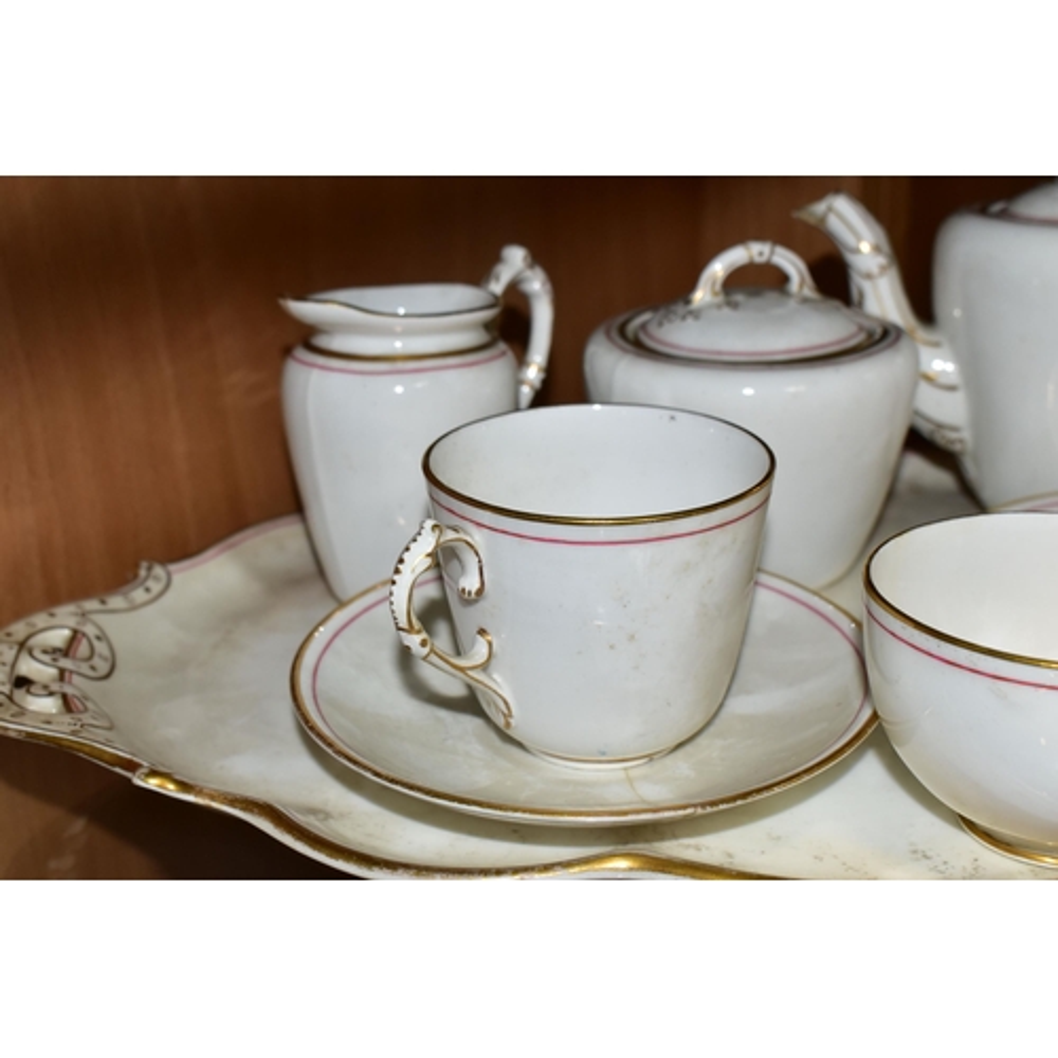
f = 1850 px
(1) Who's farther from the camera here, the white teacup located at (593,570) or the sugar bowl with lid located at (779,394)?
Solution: sugar bowl with lid
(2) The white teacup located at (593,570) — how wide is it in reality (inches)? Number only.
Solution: 3.2
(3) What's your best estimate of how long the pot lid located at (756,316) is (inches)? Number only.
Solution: 2.9
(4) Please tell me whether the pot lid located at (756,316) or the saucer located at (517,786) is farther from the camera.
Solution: pot lid
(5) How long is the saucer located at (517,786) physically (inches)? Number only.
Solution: 5.8
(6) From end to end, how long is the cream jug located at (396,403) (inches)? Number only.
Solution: 4.0
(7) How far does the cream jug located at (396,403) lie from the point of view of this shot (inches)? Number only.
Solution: 20.7
